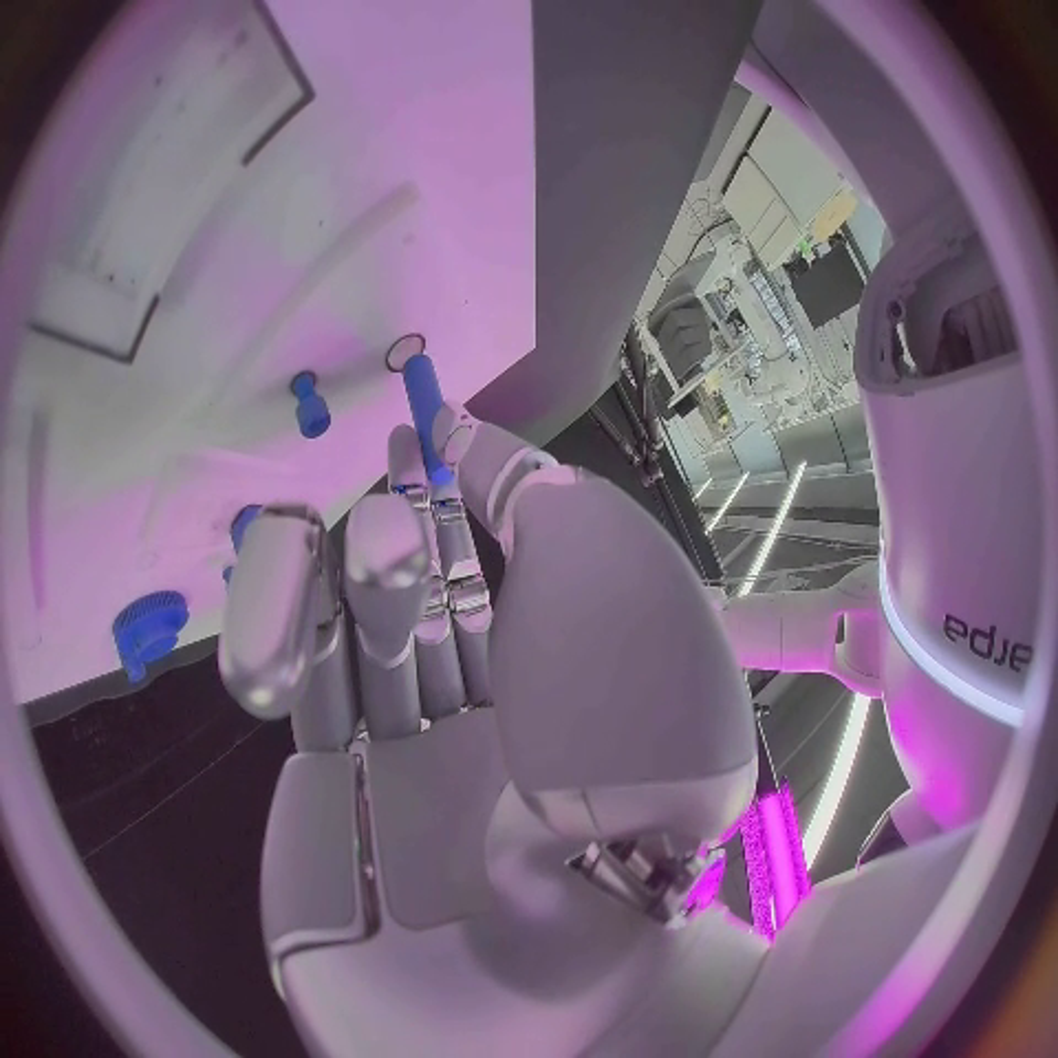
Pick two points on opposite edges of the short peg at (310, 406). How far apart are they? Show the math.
True span ≈ 2.4 cm
Edges: (302, 373), (318, 438)
Span in the image = √((318 − 302)² + (438 − 373)²) = 67 px
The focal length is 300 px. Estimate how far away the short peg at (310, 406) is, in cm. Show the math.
Distance from the camera = focal length × true span ÷ span in the image = 300 × 2.4 ÷ 67 = 10.7 cm
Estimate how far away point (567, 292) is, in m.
0.20
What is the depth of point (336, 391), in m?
0.12
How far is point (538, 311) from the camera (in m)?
0.20
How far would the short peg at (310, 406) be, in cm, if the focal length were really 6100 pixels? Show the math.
Distance from the camera = focal length × true span ÷ span in the image = 6100 × 2.4 ÷ 67 = 218.5 cm
